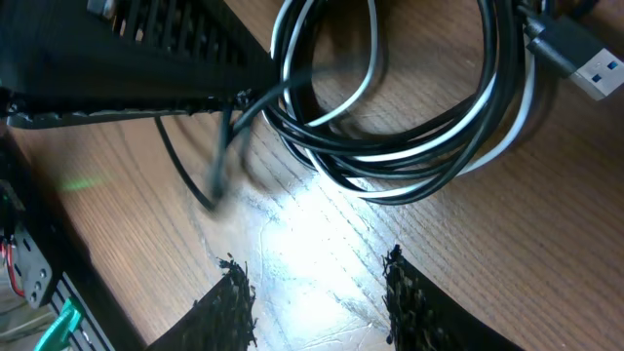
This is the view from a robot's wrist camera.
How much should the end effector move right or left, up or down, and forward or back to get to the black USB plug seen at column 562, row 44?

Right by 88 mm, up by 67 mm, forward by 47 mm.

